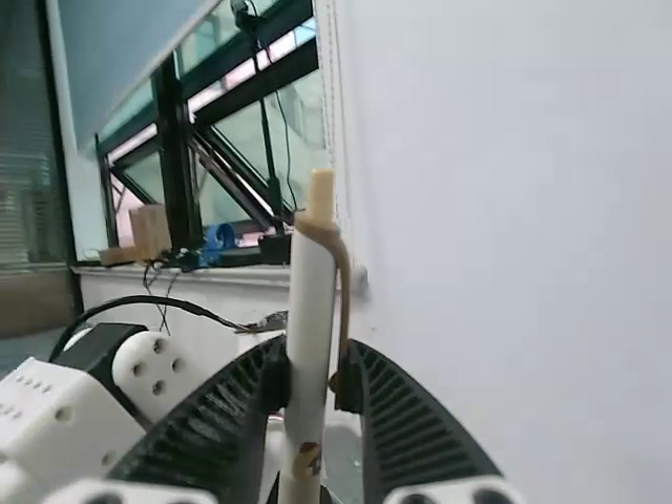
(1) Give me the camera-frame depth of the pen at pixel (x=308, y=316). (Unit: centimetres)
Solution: 12.0 centimetres
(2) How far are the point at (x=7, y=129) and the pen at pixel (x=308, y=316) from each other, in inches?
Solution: 99.3 inches
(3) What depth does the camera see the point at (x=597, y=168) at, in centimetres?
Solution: 45.6 centimetres
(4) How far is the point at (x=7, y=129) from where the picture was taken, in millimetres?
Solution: 2083 millimetres
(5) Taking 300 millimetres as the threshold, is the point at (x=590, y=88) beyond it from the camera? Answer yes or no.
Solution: yes
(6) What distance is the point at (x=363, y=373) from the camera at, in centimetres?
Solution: 11.4 centimetres
